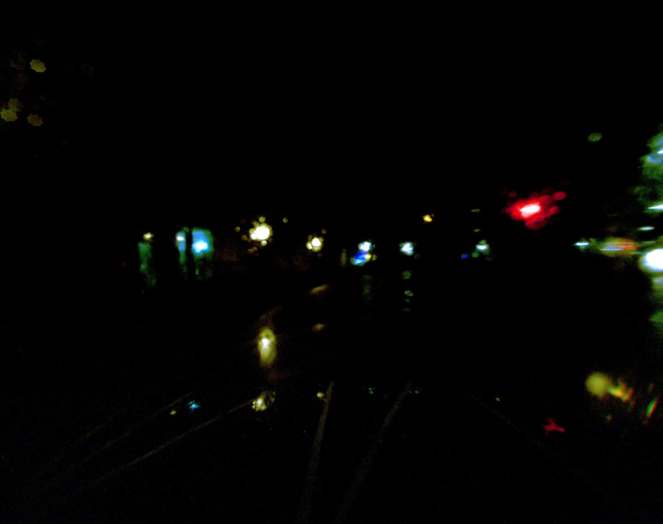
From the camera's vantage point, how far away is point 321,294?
12436mm

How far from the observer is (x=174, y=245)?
11476mm

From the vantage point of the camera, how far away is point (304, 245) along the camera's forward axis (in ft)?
86.2

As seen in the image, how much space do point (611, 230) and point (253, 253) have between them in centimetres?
6669

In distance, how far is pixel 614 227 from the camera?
46.5 m

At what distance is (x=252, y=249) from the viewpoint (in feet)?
60.2

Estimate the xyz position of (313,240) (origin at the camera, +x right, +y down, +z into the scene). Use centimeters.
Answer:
(-229, -280, 2736)

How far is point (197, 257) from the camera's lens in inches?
512

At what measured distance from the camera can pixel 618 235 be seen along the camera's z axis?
47.0 metres

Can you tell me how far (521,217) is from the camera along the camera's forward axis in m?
5.63

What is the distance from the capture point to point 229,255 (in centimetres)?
1621

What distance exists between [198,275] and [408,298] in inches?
472

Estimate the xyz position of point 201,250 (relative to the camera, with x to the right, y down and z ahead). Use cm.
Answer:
(-795, -83, 1407)

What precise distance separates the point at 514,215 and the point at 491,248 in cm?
4517

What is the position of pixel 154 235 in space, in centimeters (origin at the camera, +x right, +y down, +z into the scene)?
(-798, -129, 1043)
